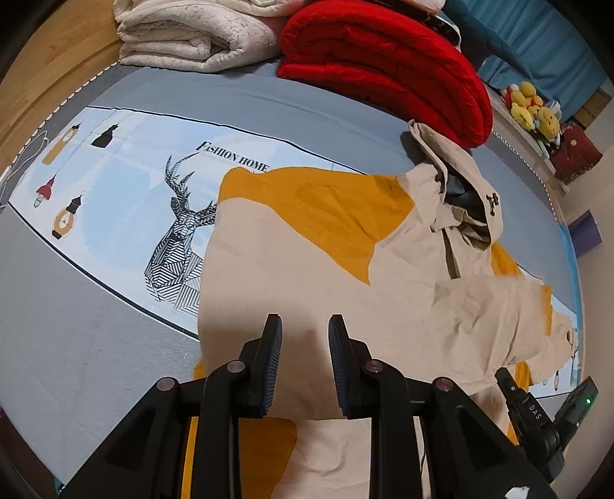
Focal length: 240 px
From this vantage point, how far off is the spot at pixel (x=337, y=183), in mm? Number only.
319
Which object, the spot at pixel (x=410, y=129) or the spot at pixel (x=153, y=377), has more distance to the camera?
spot at pixel (x=410, y=129)
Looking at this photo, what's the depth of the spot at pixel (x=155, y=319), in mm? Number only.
219
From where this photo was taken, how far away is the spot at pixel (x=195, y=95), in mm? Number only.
367
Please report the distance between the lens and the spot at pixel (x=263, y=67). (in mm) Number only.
445
